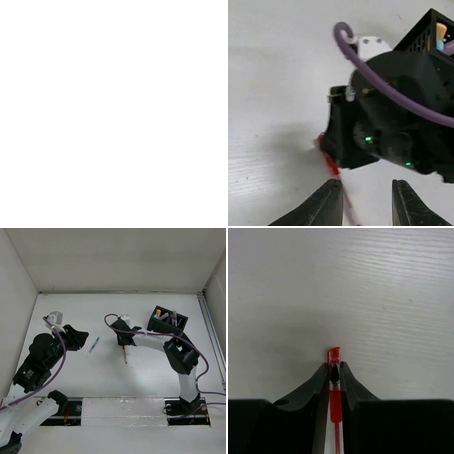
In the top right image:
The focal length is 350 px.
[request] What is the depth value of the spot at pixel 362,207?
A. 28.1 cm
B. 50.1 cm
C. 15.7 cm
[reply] B
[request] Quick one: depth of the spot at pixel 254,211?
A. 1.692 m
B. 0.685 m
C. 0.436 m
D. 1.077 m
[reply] C
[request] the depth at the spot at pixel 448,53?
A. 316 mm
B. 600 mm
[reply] B
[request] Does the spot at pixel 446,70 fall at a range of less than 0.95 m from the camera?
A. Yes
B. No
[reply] A
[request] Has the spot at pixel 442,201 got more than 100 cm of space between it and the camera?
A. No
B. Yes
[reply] A
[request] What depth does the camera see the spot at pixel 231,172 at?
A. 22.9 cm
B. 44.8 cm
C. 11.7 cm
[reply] B
